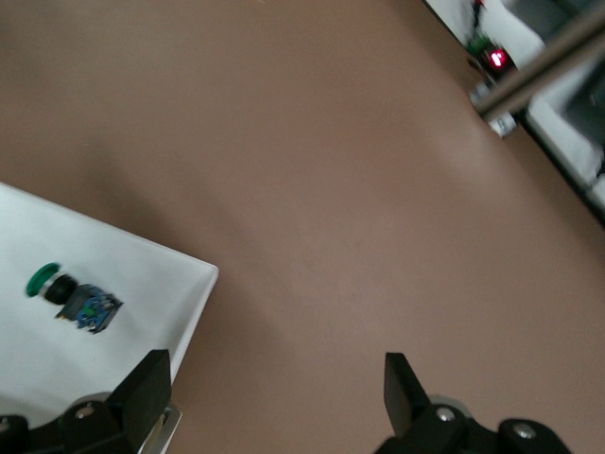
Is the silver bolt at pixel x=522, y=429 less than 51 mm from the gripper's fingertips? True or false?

False

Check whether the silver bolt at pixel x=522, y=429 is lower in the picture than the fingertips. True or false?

True

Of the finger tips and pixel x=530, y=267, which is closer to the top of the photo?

Pixel x=530, y=267

